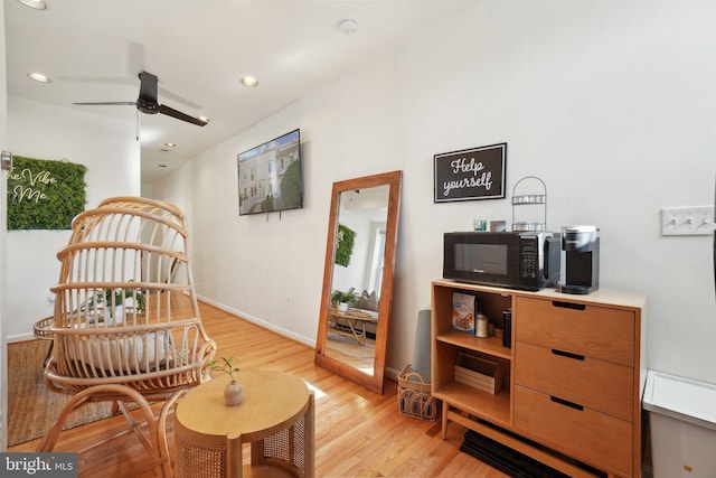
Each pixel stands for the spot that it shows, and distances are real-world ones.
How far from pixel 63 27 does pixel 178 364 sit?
8.45ft

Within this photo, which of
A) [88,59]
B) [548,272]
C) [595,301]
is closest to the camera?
[595,301]

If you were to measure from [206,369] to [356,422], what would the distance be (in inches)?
36.7

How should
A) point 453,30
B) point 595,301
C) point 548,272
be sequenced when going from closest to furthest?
point 595,301, point 548,272, point 453,30

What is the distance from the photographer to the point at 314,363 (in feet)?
9.01

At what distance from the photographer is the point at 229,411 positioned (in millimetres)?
1116

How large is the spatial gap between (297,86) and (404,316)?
94.5 inches

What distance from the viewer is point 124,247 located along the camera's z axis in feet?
4.21

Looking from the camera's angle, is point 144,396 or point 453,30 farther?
point 453,30

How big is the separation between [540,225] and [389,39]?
176cm

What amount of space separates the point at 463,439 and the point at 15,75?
15.6 feet

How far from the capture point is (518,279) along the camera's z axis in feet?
4.78

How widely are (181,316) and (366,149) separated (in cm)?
378

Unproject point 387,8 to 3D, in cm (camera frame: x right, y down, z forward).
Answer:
(19, -149, 199)

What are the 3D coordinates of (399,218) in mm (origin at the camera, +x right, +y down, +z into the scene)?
(323, -155, 2371)

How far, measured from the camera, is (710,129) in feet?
4.20

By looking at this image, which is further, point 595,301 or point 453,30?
point 453,30

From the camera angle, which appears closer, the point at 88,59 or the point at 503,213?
the point at 503,213

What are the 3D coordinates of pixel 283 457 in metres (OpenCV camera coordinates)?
(-0.33, 0.98, 1.38)

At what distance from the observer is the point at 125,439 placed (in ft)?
5.61

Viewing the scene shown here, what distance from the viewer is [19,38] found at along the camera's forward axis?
233cm

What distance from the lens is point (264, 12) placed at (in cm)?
204

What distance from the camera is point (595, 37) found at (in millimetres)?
1541
